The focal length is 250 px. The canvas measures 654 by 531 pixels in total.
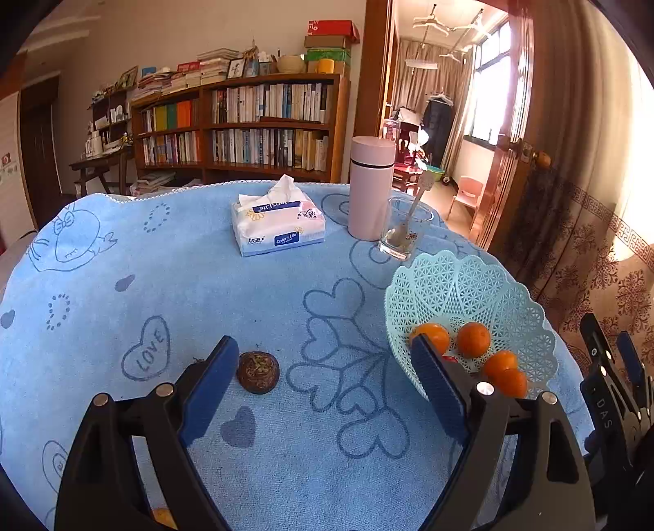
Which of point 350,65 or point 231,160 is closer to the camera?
point 350,65

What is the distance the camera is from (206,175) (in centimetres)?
139.4

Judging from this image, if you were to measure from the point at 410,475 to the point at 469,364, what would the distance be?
136mm

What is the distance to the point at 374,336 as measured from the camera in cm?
25.4

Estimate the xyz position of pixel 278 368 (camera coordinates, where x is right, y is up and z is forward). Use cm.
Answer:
(-4.0, -8.7, 20.7)

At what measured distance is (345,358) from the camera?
0.232 meters

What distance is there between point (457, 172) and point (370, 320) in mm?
4367

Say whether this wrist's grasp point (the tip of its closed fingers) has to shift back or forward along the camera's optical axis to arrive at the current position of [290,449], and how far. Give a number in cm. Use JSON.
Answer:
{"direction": "forward", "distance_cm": 2.9}

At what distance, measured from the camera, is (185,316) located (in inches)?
9.59

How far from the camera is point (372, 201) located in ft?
1.171

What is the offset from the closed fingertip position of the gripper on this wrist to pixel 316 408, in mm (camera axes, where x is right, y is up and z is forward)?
(-6, -83, 59)

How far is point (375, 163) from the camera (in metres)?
0.316

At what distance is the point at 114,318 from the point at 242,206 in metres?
0.235

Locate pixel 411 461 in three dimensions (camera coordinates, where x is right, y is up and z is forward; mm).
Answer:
(71, -157, 152)

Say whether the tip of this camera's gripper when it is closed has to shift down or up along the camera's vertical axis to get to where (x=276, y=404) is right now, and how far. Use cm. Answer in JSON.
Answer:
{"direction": "down", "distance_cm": 8.0}

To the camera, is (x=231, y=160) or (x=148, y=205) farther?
(x=231, y=160)

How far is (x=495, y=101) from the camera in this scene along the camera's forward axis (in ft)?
7.958

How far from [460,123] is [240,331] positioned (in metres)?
4.657

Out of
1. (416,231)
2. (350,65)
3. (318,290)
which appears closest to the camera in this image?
(318,290)

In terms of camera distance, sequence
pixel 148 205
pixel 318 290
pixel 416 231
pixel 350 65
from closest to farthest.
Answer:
pixel 318 290
pixel 416 231
pixel 148 205
pixel 350 65

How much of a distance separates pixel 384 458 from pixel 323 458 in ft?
0.162

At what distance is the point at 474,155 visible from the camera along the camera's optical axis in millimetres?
3072

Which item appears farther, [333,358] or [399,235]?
[399,235]

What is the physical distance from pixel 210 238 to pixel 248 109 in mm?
1168

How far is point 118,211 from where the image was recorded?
0.369 meters

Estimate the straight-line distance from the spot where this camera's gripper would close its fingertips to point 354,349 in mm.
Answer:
122

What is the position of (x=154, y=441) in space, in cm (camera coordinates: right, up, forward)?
(-4.6, -4.7, 4.5)
